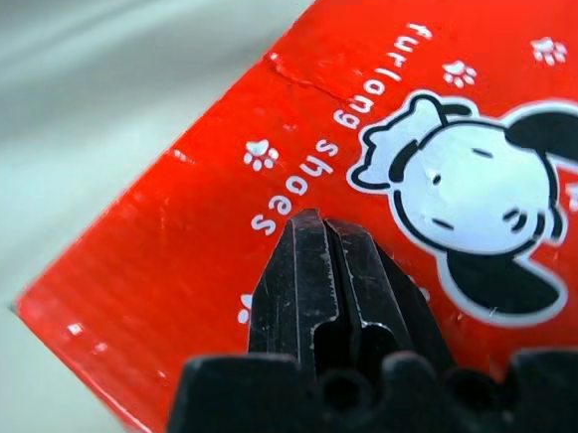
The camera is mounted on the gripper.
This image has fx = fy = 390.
- What's the camera's distance to the point at (169, 52)? No need to be exact.
- 245 mm
- Measure the straight-line distance from the point at (275, 139) to the point at (144, 85). No need to be exact.
- 142 mm
- how far the point at (169, 52) from the point at (41, 301)
No need to be exact.
- 189 mm
